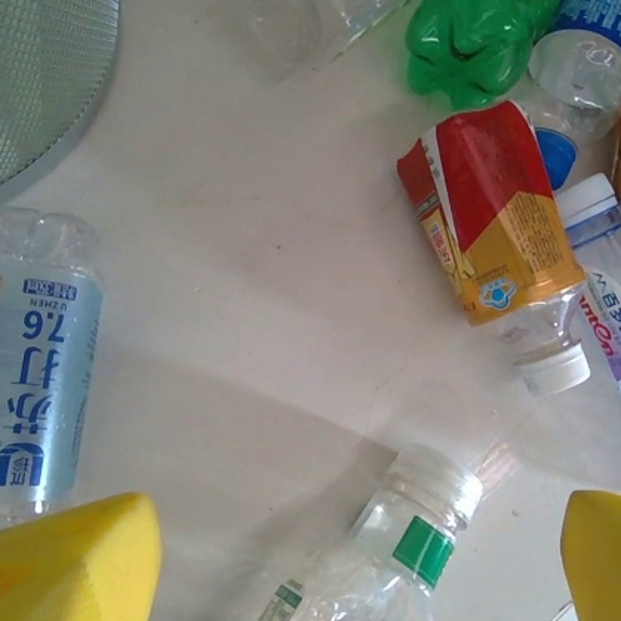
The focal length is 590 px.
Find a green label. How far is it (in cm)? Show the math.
Pixel: (424, 550)
Edge pixels: (412, 570), (438, 531)
Apparent span = √((438 − 412)² + (570 − 531)²) = 47 px
Physical span ≈ 1.8 cm
Distance from the camera = focal length × physical span / apparent span = 590 × 1.8 / 47 = 22.6 cm
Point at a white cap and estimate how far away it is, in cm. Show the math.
Pixel: (565, 369)
Edge pixels: (526, 383), (587, 361)
Apparent span = √((587 − 526)² + (383 − 361)²) = 65 px
Physical span ≈ 2.9 cm
Distance from the camera = focal length × physical span / apparent span = 590 × 2.9 / 65 = 26.3 cm
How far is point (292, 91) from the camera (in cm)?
29.4
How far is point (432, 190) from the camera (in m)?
0.26
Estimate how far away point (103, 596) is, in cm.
7.6
